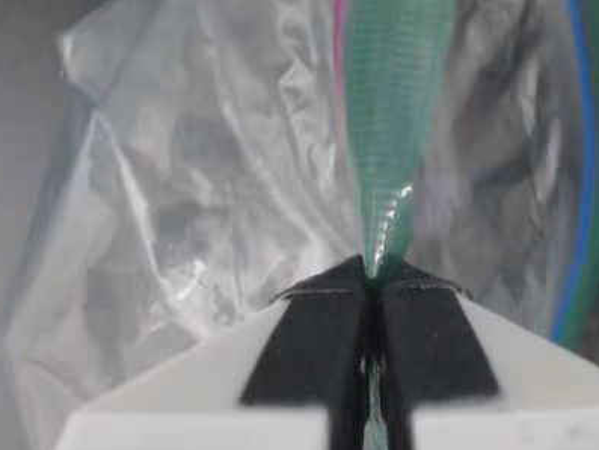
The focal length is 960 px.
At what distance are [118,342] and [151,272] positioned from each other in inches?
1.05

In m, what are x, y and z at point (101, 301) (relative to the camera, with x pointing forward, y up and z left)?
(0.313, -0.024, 0.063)

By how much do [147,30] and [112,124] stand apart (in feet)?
0.102

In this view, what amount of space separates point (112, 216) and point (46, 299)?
0.150 feet

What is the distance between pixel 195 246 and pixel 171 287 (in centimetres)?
1.5

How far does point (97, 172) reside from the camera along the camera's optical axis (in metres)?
0.312

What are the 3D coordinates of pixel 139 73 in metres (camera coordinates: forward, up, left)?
(0.305, 0.047, 0.049)

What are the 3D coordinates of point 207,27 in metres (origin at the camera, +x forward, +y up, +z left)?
(0.290, 0.059, 0.027)

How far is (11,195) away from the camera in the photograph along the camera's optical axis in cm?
34.5

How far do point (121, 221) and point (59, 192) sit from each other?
0.112 feet

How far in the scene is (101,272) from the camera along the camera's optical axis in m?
0.312

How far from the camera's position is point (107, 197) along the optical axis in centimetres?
30.9

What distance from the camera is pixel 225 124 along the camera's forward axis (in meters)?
0.286

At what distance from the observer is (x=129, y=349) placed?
30.6 cm

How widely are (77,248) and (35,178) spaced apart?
0.121 ft

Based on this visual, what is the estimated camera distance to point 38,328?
13.26 inches

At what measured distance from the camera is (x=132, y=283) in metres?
0.304

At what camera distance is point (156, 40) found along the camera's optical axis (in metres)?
0.302
